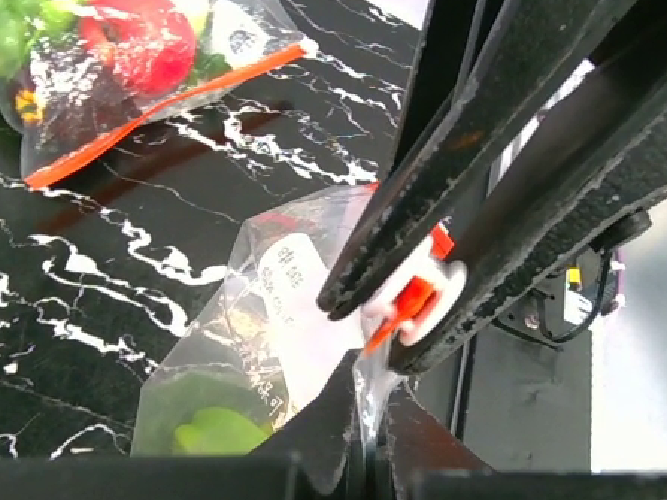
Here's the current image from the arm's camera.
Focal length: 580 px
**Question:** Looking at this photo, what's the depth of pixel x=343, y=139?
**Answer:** 544 mm

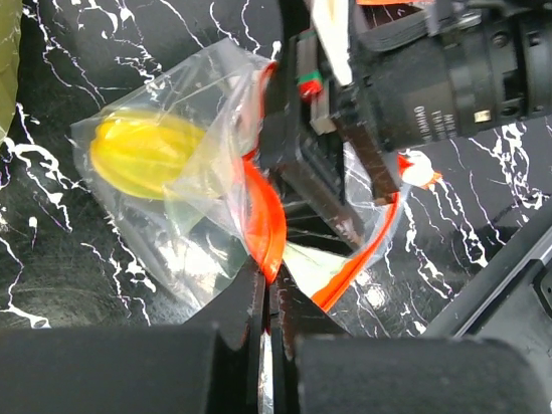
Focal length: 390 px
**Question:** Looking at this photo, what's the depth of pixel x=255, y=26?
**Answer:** 337 mm

